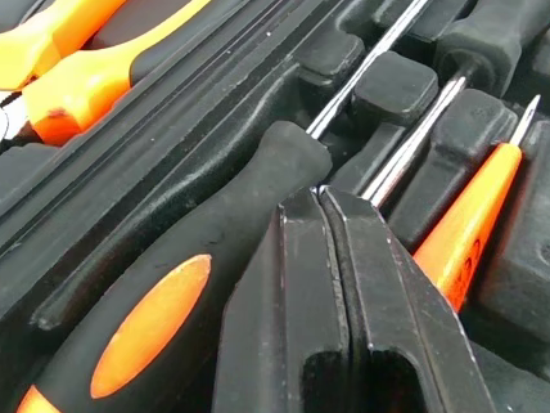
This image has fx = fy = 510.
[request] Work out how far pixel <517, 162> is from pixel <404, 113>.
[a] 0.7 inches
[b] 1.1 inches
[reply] [b]
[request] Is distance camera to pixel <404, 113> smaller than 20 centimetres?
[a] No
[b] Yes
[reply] [b]
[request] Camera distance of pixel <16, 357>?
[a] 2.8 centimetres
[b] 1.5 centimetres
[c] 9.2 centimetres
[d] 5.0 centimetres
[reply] [c]
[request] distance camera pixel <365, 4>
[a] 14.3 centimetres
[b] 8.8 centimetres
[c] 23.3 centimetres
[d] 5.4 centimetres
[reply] [a]
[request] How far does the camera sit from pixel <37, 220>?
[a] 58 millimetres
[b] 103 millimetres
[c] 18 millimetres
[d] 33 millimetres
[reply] [b]
